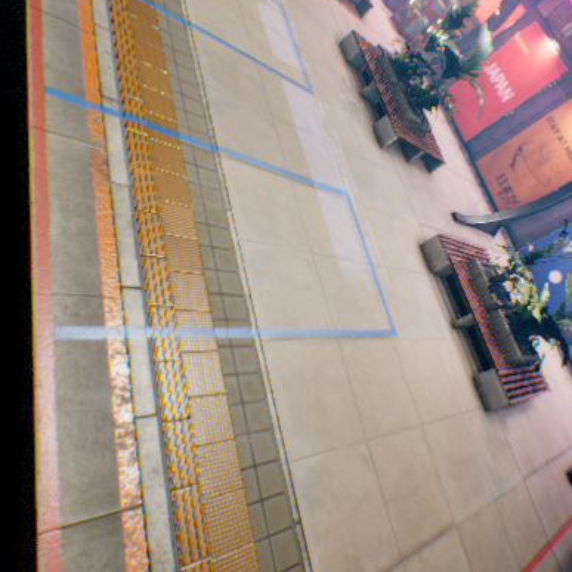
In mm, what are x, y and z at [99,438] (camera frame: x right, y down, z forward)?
(-1595, 1321, 4636)

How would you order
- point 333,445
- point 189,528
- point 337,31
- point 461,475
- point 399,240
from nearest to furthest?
1. point 189,528
2. point 333,445
3. point 461,475
4. point 399,240
5. point 337,31

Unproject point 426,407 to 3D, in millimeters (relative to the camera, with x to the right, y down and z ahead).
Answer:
(2477, 2081, 8139)

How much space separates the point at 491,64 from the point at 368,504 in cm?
1695

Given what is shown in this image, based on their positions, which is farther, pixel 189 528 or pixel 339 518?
pixel 339 518

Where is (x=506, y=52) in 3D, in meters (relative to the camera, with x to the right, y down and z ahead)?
(8.43, -8.93, 16.33)

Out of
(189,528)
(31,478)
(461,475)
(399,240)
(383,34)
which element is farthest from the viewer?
(383,34)

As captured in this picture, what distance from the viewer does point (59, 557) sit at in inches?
161

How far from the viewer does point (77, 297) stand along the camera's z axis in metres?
5.05

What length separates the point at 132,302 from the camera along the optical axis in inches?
212

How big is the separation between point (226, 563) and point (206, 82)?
6893 millimetres

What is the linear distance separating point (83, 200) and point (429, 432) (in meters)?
6.19

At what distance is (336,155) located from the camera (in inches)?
396

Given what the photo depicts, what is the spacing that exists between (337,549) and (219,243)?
401 cm

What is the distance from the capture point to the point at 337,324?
7.51 metres

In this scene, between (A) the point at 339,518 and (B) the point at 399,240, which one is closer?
(A) the point at 339,518

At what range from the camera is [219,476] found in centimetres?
518

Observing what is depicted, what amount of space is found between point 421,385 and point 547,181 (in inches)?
425

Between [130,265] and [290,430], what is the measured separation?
270 centimetres

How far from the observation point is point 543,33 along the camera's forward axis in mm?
15367

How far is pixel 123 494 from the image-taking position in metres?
4.56

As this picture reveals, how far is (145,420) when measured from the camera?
4950mm

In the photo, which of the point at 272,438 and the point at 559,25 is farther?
the point at 559,25
